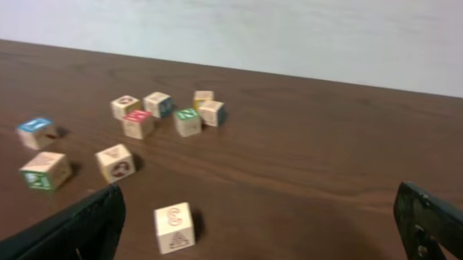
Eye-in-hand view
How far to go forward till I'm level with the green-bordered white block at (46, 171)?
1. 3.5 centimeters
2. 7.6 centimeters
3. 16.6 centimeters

3. 16.6 centimeters

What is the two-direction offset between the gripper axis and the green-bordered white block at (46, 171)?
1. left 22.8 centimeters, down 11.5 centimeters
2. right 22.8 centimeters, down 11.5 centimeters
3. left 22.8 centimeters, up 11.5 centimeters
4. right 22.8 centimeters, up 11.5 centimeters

1. left 22.8 centimeters, down 11.5 centimeters

